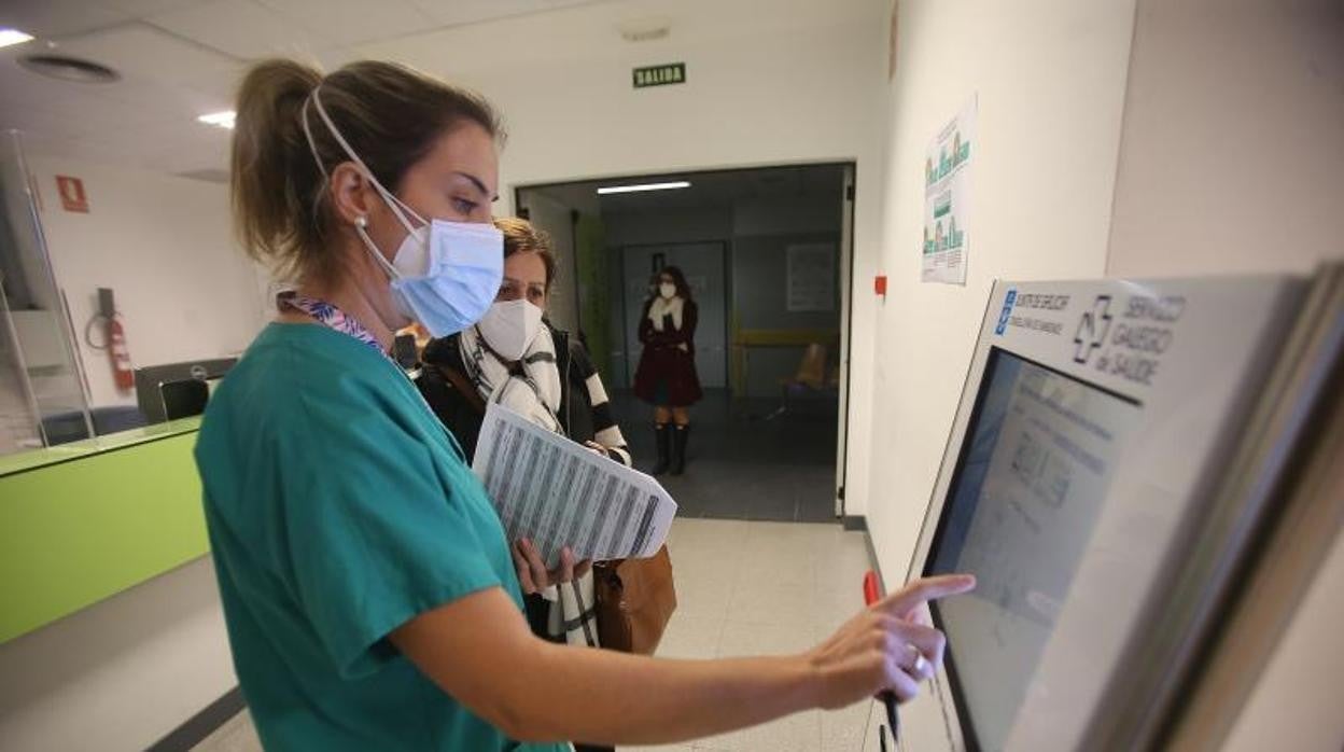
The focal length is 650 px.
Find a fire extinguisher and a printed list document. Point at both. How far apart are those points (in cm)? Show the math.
Fire extinguisher: pixel (115, 342), depth ≈ 306.7 cm
Printed list document: pixel (569, 493), depth ≈ 68.1 cm
Difference in the image plane ≈ 252.4 cm
Depth difference = 306.7 - 68.1 = 238.6 cm
Straight-line distance = √(difference in the image plane² + depth difference²) = √(252.4² + 238.6²) = 347.3 cm
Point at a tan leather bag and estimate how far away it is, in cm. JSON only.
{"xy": [633, 601], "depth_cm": 98.5}
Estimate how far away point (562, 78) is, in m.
2.111
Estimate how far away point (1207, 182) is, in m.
0.530
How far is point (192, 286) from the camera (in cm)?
349.3
